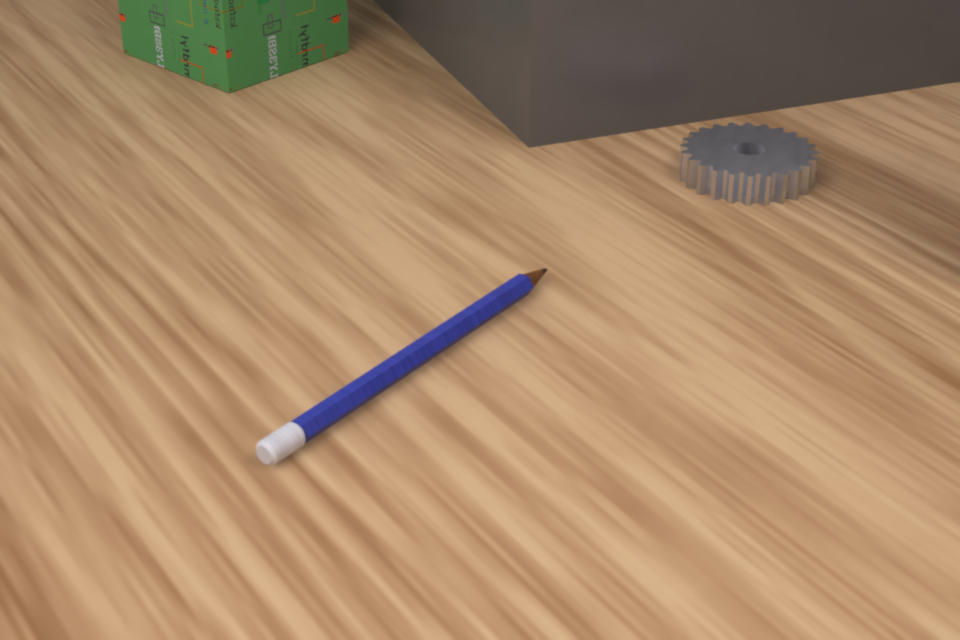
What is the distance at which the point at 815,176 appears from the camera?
58.6 centimetres

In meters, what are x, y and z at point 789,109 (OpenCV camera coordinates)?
(0.126, -0.086, 0.655)

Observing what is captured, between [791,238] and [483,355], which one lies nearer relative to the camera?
[483,355]

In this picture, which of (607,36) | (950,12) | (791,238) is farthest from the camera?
(950,12)

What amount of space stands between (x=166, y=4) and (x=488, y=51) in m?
0.140

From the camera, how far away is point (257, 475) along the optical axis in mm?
427

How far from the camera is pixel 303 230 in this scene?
556mm

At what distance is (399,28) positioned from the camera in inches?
29.15

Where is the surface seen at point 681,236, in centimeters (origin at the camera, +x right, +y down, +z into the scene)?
(6.9, -2.9, 55.3)

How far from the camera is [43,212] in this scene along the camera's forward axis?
1.863 ft

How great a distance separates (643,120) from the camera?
634 millimetres

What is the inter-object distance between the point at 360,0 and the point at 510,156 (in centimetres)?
20.0

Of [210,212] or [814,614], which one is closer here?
[814,614]

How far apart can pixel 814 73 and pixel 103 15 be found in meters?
0.331

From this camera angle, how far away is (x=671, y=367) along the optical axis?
477mm

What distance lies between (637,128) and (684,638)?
30.3 centimetres

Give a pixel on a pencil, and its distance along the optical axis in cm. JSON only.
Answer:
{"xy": [393, 369], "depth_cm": 46.3}

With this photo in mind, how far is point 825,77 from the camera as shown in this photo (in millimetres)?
657
